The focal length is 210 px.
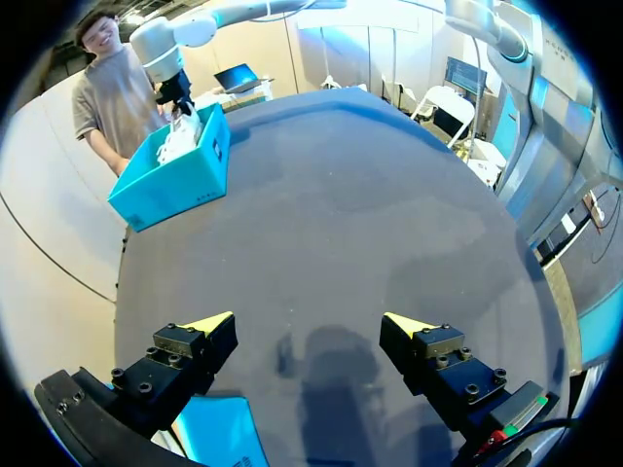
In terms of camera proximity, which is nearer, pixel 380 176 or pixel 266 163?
pixel 380 176

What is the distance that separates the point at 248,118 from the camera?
71.7 centimetres

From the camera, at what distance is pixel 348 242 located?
0.337m

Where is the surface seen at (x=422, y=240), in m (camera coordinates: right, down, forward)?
(0.197, 0.005, 0.321)

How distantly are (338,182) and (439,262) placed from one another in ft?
0.842

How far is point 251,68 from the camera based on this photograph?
1576 mm

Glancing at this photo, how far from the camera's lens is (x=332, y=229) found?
35.7 cm

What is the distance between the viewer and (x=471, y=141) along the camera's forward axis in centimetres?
151.1

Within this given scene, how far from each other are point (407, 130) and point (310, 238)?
497 millimetres

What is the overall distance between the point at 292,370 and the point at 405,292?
196 mm

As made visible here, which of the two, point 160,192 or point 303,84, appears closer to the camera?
point 160,192

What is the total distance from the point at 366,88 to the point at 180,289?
241.5 centimetres

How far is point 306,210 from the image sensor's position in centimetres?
38.7

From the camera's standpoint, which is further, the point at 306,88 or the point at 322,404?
the point at 306,88

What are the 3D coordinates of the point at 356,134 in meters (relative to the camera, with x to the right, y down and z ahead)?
(0.136, -0.300, 0.534)

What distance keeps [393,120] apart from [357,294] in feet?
2.014

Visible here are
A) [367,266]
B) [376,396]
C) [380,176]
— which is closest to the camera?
[376,396]

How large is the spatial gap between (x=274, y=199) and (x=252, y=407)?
0.375 m

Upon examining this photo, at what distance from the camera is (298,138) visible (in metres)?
0.550

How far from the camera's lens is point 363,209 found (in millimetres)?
373

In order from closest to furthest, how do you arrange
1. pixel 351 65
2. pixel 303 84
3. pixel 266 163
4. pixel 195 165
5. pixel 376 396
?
1. pixel 376 396
2. pixel 195 165
3. pixel 266 163
4. pixel 351 65
5. pixel 303 84

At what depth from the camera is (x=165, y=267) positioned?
1.150 ft

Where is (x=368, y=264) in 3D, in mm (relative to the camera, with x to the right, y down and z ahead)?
(91, 41, 311)
